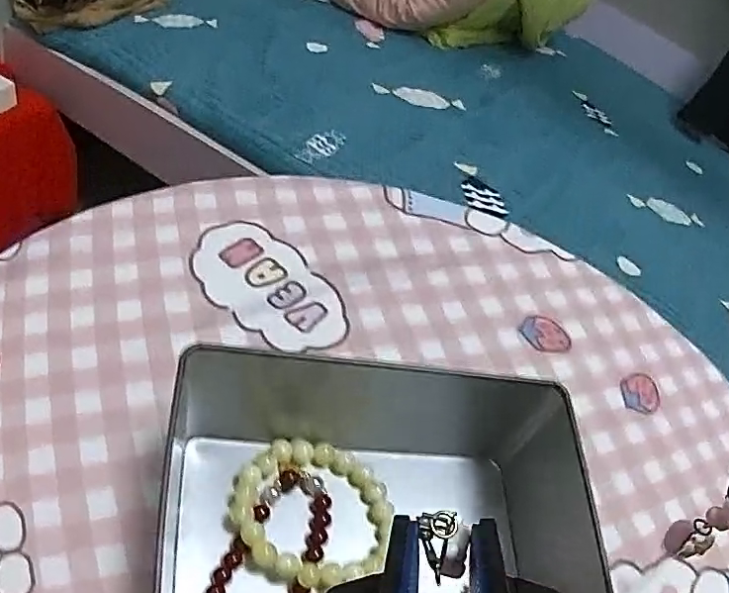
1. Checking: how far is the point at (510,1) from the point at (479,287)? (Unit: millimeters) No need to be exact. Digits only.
1098
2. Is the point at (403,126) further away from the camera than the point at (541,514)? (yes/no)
Yes.
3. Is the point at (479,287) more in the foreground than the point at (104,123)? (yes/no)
Yes.
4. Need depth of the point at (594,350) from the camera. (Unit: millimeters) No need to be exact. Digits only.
338
